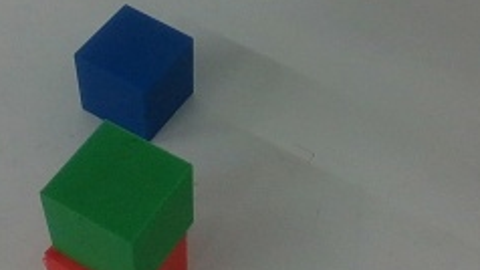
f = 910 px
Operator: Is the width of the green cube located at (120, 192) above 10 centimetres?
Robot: no
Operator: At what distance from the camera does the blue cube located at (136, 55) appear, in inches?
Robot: Roughly 20.9 inches.
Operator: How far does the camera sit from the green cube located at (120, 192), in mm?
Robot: Depth: 405 millimetres.
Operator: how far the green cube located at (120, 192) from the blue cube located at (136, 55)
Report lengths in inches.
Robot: roughly 5.6 inches
